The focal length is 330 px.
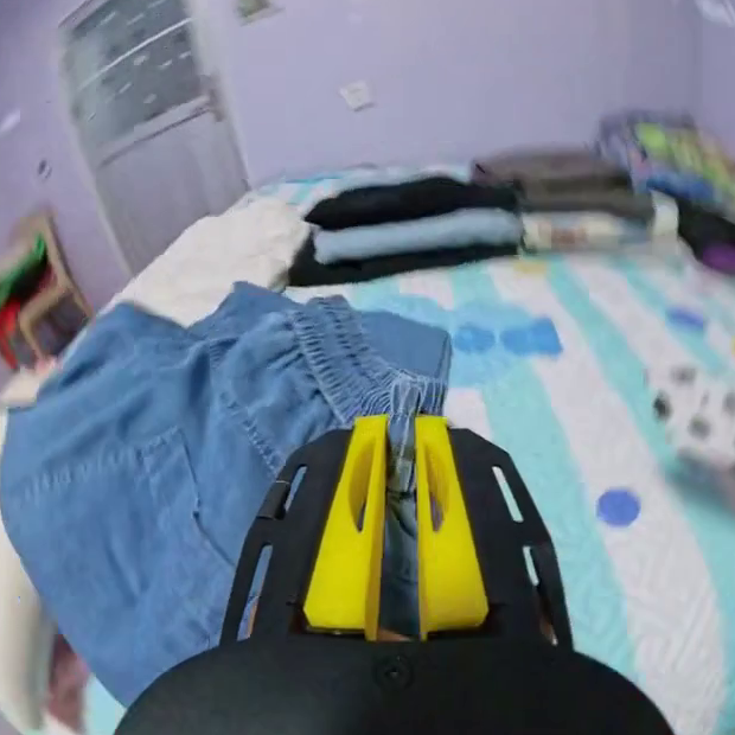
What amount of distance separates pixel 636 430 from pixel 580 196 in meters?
0.472

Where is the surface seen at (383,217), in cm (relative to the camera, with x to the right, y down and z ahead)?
(2.4, -26.4, 56.0)

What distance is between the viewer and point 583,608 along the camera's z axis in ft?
0.540

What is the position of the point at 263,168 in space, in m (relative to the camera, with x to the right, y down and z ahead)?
(-0.565, -1.065, 1.593)

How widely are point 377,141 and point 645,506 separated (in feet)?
5.825

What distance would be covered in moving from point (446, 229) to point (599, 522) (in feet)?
1.628

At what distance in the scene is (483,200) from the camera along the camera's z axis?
0.544m

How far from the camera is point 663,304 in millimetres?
426

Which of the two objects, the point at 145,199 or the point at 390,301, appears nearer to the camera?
the point at 390,301

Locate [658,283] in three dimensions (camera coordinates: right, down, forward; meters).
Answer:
(0.540, -0.182, 0.471)

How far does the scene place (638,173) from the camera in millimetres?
925

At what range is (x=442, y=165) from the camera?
1.357 metres

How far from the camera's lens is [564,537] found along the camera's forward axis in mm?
212

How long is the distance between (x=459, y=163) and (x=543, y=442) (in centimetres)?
155.0

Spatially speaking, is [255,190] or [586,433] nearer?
[586,433]

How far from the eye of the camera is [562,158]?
0.604 meters

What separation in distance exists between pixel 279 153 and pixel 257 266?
1351mm

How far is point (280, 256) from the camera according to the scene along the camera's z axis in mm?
613

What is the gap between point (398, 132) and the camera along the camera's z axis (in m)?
1.420

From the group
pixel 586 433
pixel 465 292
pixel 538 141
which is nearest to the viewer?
pixel 586 433

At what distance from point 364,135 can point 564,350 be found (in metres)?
1.578

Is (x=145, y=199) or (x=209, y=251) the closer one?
(x=209, y=251)

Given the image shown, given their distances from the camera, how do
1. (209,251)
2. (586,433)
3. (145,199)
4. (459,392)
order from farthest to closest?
(145,199)
(209,251)
(459,392)
(586,433)
